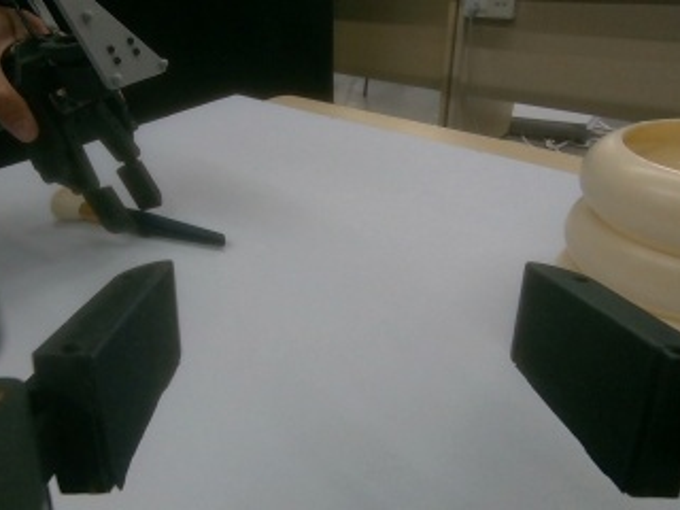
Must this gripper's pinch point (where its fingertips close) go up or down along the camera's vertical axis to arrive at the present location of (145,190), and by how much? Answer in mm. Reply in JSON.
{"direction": "up", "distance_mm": 60}

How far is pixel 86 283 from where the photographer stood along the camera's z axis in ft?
1.03

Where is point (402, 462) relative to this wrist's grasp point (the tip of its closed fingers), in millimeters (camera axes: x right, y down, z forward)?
(27, 84, 92)

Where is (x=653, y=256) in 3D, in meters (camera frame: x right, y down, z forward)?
(0.137, 0.000, 0.214)

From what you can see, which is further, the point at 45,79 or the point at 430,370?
the point at 45,79

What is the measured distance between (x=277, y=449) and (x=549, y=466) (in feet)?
0.39

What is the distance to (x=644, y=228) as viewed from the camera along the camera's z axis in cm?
20.8

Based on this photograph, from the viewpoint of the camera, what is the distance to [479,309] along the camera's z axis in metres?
0.29

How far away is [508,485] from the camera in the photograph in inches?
7.70

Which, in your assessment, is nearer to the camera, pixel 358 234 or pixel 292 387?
pixel 292 387

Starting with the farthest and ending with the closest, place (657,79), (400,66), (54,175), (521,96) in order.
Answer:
(400,66)
(521,96)
(657,79)
(54,175)

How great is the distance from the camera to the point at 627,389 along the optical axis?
0.07m

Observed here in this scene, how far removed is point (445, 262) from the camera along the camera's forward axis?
0.33 meters

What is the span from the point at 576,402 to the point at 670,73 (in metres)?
1.34

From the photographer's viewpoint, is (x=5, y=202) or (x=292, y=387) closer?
(x=292, y=387)

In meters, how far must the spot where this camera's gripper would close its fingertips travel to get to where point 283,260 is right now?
0.22

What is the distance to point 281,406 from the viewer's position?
9.00 inches

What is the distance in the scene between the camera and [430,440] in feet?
0.70

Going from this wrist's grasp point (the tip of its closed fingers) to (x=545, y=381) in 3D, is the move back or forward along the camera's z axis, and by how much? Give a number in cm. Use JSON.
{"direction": "back", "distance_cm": 1.8}

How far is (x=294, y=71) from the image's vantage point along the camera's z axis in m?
1.09

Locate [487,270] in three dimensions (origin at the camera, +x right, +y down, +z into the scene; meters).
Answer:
(0.097, 0.011, 0.316)

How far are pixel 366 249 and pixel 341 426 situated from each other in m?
0.15

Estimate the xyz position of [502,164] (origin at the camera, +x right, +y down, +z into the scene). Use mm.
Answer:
(154, -86, 453)

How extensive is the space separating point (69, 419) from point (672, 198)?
0.735 ft

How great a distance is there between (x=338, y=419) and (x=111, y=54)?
0.26m

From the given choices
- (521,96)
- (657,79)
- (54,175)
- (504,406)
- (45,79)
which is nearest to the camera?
(504,406)

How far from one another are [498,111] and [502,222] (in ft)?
4.81
